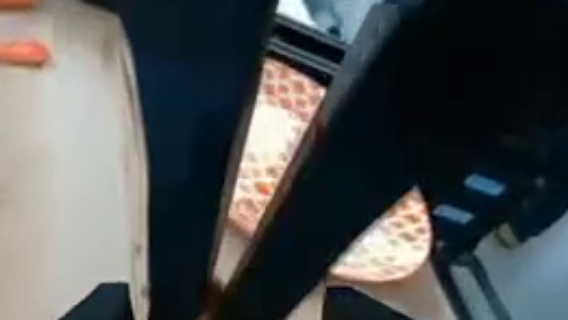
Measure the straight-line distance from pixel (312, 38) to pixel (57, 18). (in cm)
24

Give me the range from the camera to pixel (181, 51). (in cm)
10

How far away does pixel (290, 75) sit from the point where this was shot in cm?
55

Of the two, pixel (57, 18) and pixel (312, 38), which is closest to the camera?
pixel (57, 18)

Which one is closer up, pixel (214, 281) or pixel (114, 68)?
pixel (214, 281)

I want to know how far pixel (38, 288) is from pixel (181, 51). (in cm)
23

